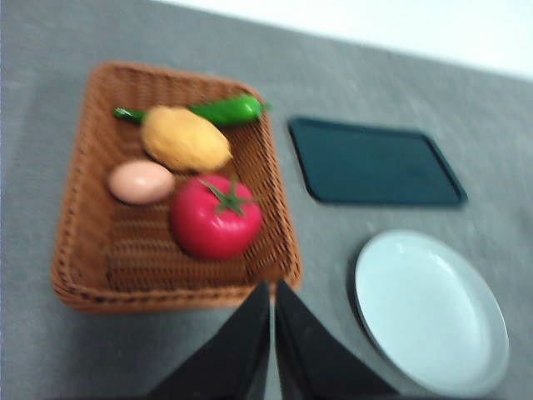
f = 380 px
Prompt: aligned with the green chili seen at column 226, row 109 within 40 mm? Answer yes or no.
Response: no

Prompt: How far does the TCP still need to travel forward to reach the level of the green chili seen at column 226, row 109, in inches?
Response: 13.5

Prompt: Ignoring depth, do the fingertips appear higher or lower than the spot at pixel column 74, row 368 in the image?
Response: higher

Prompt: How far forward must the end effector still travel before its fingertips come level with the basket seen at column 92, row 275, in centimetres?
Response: 16.6

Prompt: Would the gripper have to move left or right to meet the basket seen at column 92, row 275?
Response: left

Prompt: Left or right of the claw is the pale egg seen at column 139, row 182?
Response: left

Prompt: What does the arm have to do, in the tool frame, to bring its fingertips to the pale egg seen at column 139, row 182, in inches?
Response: 5.0 to the left, 1.5 down, 9.3 forward

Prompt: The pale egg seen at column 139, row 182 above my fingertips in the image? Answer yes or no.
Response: yes

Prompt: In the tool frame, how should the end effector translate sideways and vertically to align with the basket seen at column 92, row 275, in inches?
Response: 5.9 to the left, 3.8 down

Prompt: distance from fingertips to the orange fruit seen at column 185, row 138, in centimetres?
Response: 29.1

